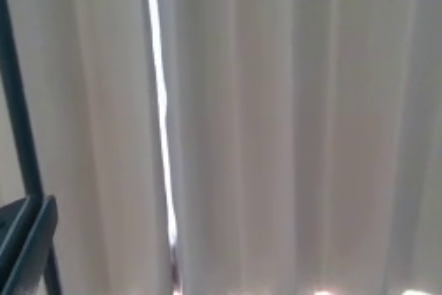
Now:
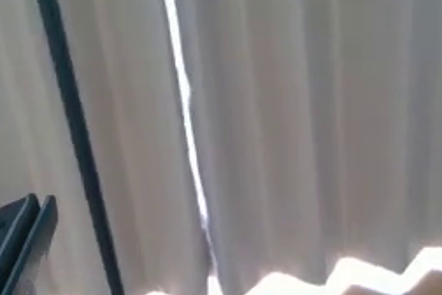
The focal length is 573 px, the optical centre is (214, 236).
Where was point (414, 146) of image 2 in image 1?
[403, 185]
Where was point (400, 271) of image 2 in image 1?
out of view
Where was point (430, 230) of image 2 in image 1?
[414, 275]
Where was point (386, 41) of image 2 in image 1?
[382, 72]
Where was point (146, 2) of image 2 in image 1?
[129, 5]
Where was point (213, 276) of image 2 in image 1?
[178, 294]
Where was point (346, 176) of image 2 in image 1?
[328, 208]
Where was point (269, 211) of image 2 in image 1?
[244, 235]
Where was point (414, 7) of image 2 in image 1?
[414, 40]
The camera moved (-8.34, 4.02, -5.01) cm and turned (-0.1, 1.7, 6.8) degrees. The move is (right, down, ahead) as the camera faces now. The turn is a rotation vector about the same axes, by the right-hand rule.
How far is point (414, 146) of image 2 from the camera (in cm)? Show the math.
Same point in image 1: (403, 185)
Lens distortion: small
Corrected for the turn = (403, 185) rotated by (0.1, -1.7, -6.8) degrees = (377, 164)
Disparity in x = 377 - 414 = -37 px
Pixels from centre = 377 - 214 = 163 px
Depth = (focal length * move right - pixels from centre * move ahead) / disparity = (573 * (-8.34) - 163 * (-5.01)) / (-37) = (-4778.82 - (-816.63)) / (-37) = -3962.19 / (-37) = 107.1 cm
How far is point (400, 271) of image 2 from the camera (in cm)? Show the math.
Same point in image 1: out of view, so can't triangulate
Estimated depth: about 119.4 cm
